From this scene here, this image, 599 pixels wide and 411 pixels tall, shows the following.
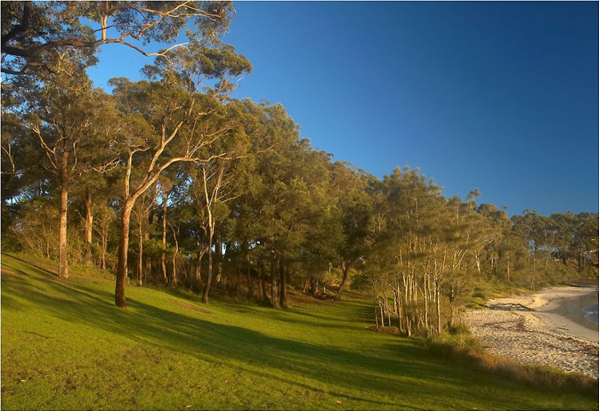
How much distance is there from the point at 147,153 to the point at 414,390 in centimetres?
2525

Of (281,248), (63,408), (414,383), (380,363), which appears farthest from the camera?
(281,248)

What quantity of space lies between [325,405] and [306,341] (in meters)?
10.7

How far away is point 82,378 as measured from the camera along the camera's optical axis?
333 inches

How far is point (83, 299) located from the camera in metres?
18.0

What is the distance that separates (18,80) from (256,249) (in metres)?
21.2

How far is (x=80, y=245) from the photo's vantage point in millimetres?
27984

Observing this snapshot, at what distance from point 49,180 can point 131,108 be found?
40.4 ft

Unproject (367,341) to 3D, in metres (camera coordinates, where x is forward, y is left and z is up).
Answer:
(20.83, -3.54, -7.14)

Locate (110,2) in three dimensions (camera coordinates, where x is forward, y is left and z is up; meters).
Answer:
(11.14, 5.30, 5.69)

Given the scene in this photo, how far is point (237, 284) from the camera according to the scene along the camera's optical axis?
134ft

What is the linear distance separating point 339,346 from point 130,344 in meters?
10.1

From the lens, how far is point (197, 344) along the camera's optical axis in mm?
13820

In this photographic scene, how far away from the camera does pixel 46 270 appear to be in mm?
24172

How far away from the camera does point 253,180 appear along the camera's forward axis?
32875mm

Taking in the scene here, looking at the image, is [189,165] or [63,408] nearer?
[63,408]

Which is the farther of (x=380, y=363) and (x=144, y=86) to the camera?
(x=144, y=86)

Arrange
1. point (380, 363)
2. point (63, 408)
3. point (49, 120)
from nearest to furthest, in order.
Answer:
1. point (63, 408)
2. point (380, 363)
3. point (49, 120)

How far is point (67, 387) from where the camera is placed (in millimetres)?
7828

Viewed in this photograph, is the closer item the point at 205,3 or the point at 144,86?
the point at 205,3

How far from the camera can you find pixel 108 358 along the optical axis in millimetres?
10219

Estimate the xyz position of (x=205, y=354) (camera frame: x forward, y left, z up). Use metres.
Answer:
(12.42, 2.93, -4.67)

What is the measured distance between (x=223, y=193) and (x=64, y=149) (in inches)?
508
